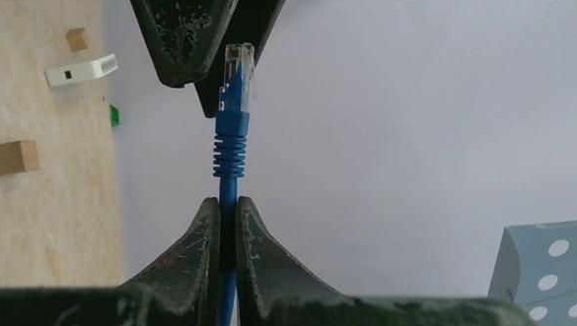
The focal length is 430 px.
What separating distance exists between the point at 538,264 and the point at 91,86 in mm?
651

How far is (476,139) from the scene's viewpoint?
2.704 feet

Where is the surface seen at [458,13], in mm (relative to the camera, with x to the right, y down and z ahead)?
(333, -298, 870)

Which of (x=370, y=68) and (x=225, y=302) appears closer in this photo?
(x=225, y=302)

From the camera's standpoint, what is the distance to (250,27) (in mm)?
148

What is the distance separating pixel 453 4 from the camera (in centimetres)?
87.3

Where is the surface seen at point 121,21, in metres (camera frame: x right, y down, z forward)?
(-0.337, -0.287, 0.820)

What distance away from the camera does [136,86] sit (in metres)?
0.800

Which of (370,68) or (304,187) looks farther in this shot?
(370,68)

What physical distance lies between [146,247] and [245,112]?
68.1 centimetres

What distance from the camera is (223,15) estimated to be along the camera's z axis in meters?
0.103

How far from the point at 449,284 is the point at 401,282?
0.265 feet

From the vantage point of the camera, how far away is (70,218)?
0.520m

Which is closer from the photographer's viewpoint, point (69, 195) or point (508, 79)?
point (69, 195)

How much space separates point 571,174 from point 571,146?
53 millimetres

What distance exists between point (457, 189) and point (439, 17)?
34.2cm

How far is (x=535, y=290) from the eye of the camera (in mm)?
421

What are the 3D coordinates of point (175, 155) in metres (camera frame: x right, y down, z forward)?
(-0.214, -0.015, 0.782)

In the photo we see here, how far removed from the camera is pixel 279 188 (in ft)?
2.571

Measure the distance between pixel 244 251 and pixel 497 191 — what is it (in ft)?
2.656

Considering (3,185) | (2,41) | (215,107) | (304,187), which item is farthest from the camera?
(304,187)

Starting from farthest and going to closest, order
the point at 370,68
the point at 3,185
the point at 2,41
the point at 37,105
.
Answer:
the point at 370,68 → the point at 37,105 → the point at 2,41 → the point at 3,185

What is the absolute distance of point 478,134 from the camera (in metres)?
0.826
